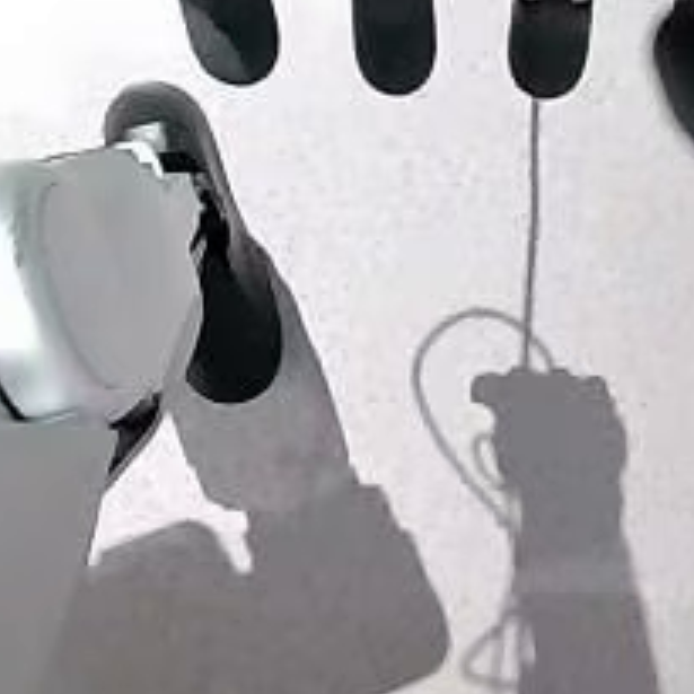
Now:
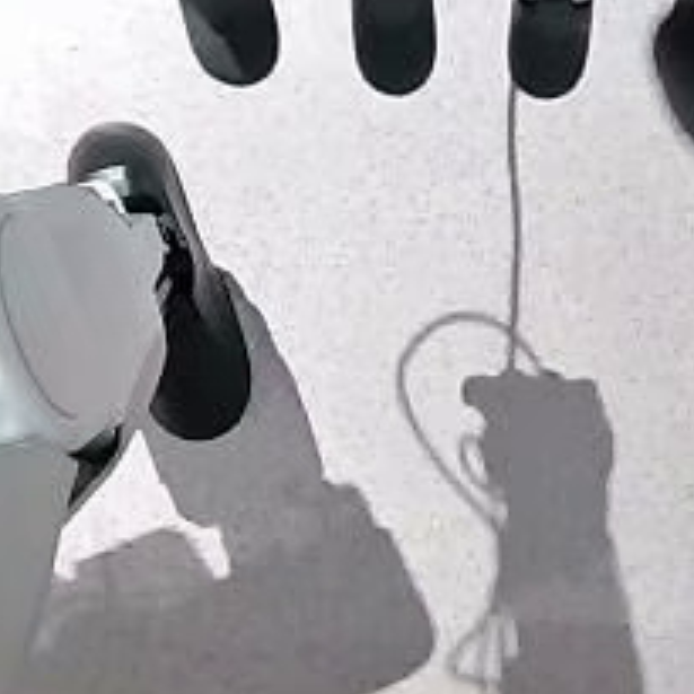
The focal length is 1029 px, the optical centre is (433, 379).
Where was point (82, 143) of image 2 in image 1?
[118, 104]
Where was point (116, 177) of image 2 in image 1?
[153, 135]
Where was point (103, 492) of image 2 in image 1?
[136, 473]
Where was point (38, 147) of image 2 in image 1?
[76, 112]
